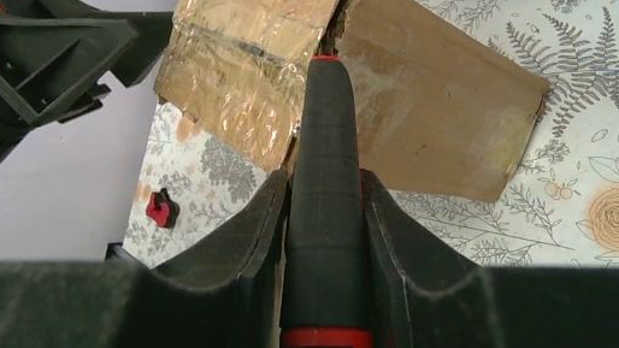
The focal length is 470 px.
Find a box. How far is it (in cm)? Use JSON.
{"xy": [446, 108], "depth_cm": 27.4}
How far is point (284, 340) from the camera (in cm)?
8.6
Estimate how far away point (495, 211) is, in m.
0.366
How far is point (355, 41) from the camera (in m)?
0.214
